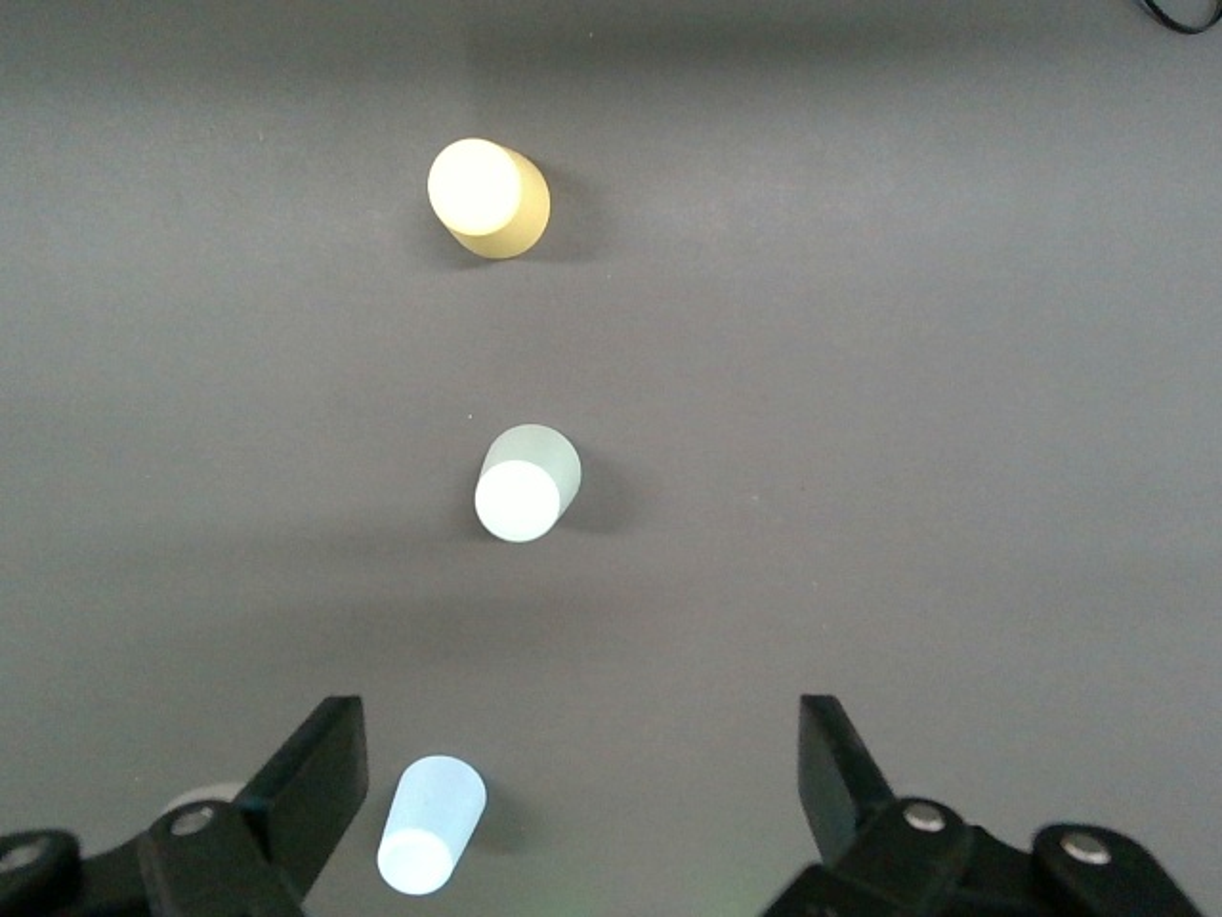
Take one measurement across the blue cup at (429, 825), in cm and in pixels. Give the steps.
Physical size ≈ 6.9 cm
Edge pixels: (390, 806), (467, 844)
Size in the image = sqrt((467 - 390)^2 + (844 - 806)^2) = 86 px
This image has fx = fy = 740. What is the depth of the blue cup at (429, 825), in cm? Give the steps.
Depth = focal length * physical size / size in the image = 740 * 6.9 / 86 = 59.4 cm
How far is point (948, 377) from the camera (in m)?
0.556
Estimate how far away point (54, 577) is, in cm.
59.8
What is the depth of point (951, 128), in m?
0.520
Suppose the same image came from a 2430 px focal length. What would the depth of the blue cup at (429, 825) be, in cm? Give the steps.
Depth = focal length * physical size / size in the image = 2430 * 6.9 / 86 = 195.0 cm
